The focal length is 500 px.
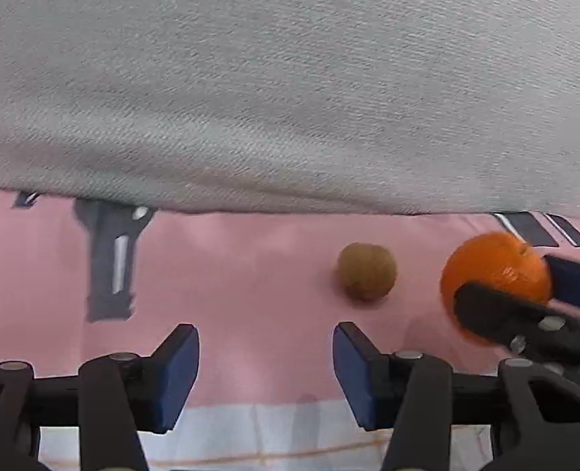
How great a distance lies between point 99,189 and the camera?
0.248 m

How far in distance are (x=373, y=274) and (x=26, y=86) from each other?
18.4 cm

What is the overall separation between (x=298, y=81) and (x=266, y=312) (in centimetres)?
11.3

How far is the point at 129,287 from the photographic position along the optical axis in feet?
0.665

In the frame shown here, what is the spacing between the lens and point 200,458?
161 millimetres

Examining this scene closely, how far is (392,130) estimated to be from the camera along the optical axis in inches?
10.70

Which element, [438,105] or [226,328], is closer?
[226,328]

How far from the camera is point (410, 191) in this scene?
0.297 meters

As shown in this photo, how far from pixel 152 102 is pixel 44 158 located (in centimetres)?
6.4

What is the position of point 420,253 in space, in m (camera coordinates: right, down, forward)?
(0.071, 0.010, 0.267)

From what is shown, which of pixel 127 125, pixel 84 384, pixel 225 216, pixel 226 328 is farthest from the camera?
pixel 225 216

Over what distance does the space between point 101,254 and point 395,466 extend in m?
0.180

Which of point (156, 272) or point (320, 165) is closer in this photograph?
point (156, 272)

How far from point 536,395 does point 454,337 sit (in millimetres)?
144

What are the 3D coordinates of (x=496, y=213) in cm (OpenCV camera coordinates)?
(14.4, -1.4, 32.9)

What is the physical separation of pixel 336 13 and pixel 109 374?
19.8cm

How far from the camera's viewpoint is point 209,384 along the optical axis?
7.12 inches

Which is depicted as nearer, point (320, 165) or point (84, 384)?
point (84, 384)

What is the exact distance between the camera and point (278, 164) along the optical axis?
26.4cm

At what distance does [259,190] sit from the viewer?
0.880 ft

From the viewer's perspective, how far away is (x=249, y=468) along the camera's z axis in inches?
6.41

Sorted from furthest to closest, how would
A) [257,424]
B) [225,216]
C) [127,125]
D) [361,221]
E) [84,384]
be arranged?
[361,221] > [225,216] > [127,125] > [257,424] > [84,384]

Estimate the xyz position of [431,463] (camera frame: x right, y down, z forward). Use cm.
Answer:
(2.1, 3.3, 6.6)
